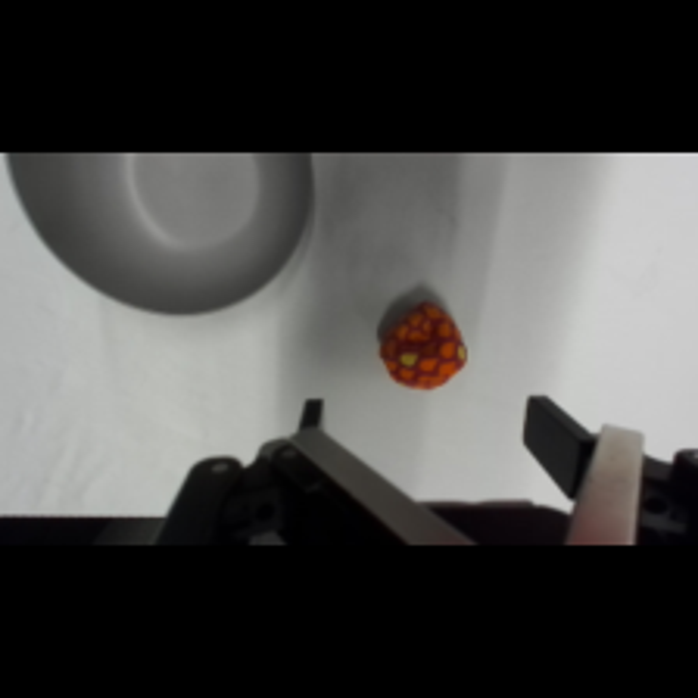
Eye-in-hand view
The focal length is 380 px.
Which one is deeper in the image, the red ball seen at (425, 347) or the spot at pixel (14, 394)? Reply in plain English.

The farther one is the spot at pixel (14, 394).

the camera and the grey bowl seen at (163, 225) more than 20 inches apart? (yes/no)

No

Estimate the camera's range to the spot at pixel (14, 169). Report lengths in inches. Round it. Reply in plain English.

The spot at pixel (14, 169) sits about 9 inches away.

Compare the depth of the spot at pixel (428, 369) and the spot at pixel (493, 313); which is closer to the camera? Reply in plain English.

The spot at pixel (428, 369) is in front.

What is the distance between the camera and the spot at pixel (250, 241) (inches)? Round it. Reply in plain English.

11 inches.

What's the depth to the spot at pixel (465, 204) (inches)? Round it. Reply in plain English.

Approximately 11 inches.

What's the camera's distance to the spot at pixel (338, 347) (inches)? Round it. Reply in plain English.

Estimated at 13 inches.

